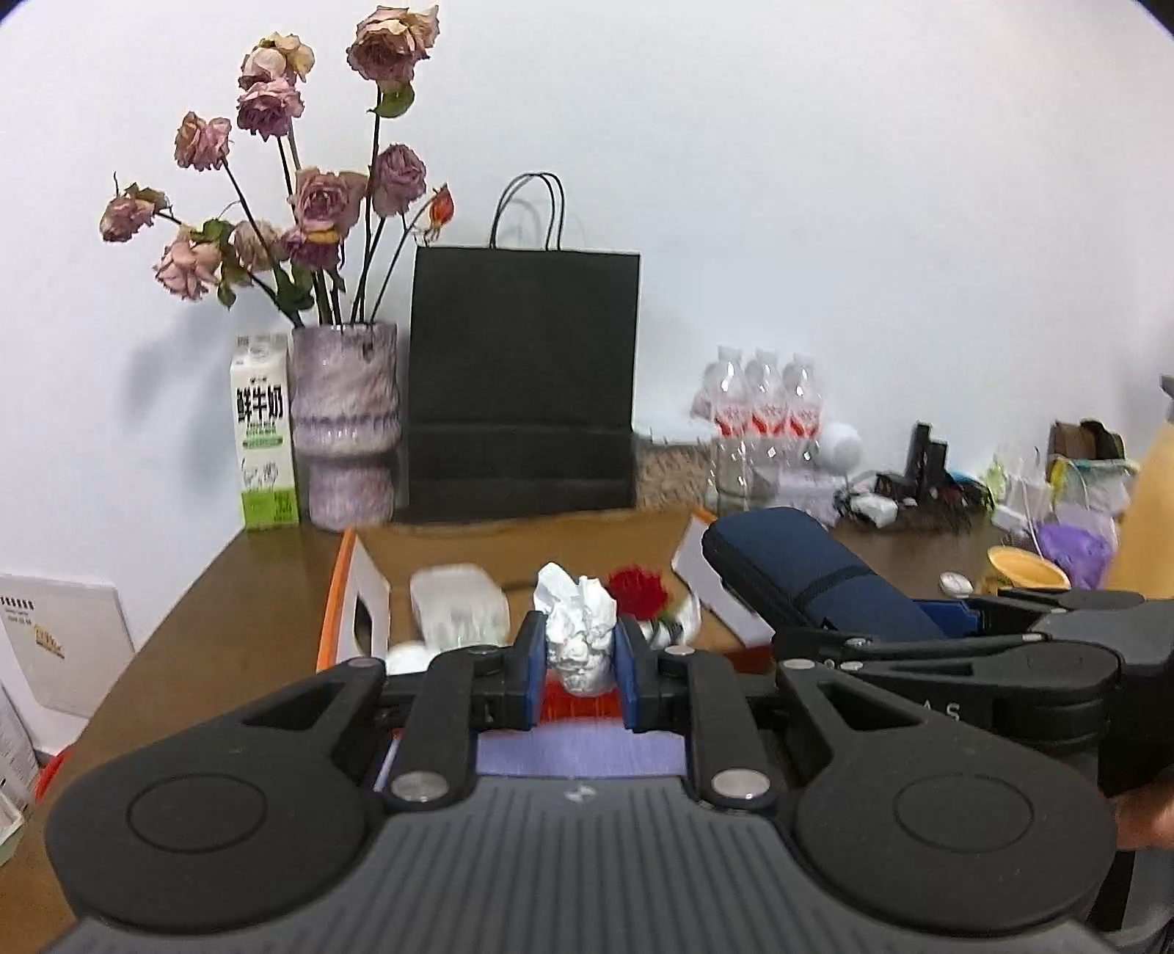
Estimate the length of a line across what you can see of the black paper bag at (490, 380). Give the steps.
Physical span ≈ 25.5 cm
Edge pixels: (407, 379), (633, 384)
Apparent span = √((633 - 407)² + (384 - 379)²) = 226 px
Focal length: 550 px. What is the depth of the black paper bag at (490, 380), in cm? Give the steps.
Distance from the camera = focal length · physical span / apparent span = 550 · 25.5 / 226 = 62.1 cm
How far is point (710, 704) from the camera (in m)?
0.08
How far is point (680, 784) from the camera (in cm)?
6.1
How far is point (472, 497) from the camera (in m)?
0.62
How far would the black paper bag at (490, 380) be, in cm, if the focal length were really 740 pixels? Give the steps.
Distance from the camera = focal length · physical span / apparent span = 740 · 25.5 / 226 = 83.5 cm
